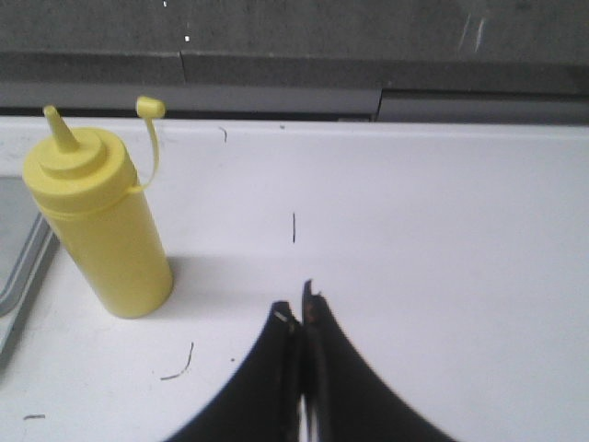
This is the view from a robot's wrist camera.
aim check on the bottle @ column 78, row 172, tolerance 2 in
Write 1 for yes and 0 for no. 0
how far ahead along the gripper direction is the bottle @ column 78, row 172 6.1 in
